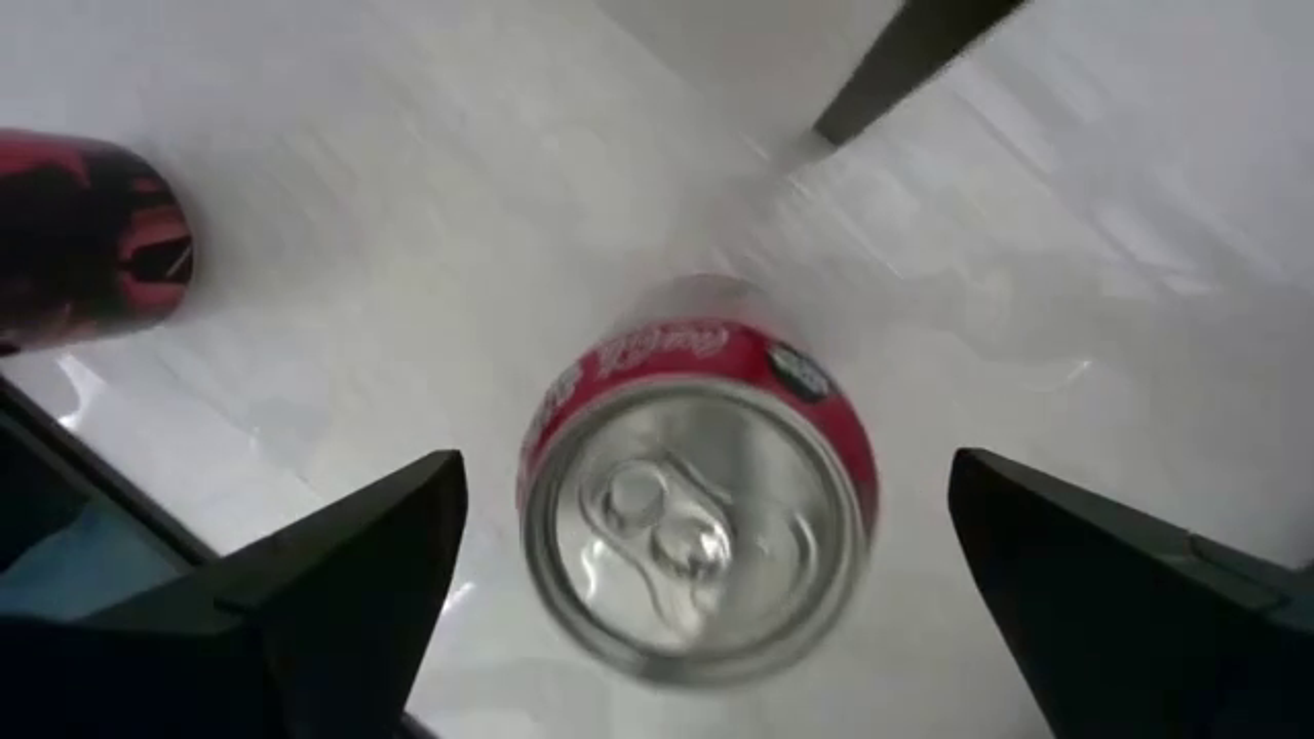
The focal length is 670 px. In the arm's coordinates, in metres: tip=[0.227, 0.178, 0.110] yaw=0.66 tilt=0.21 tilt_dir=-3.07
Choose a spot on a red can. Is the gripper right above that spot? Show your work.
Red can: at (699, 516)
Going straight down, the gripper lands at: (720, 478)
Offset right in the image ≈ -0.003 m
Offset up in the image ≈ -0.005 m
Image right, in the arm's axes = (cos(yaw), sin(yaw)) = (cos(0.66), sin(0.66)) = (0.790, 0.613)
Image up, in the arm's axes = (-sin(yaw), cos(yaw)) = (-0.613, 0.790)
Move = offset right × image right + offset up × image up = -0.003 × (0.790, 0.613) + (-0.005) × (-0.613, 0.790) = (0.001, -0.006) m
Target = tip + move = (0.227, 0.178) + (0.001, -0.006) = (0.228, 0.172) m
Distance to move = √(0.001² + (-0.006)²) = 0.006 m
Lined up (within 0.02 m)? 0.006 < 0.02, so yes
